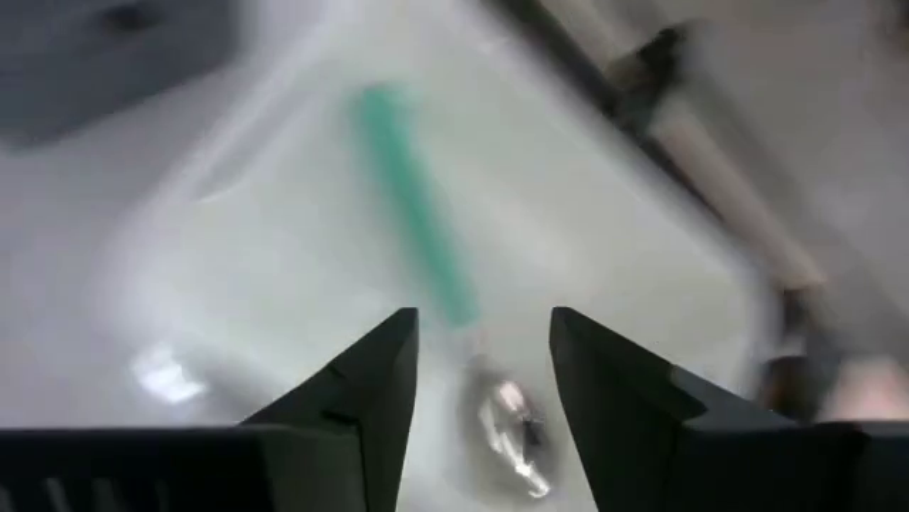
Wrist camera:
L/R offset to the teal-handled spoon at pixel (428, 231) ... 23 millimeters to the left
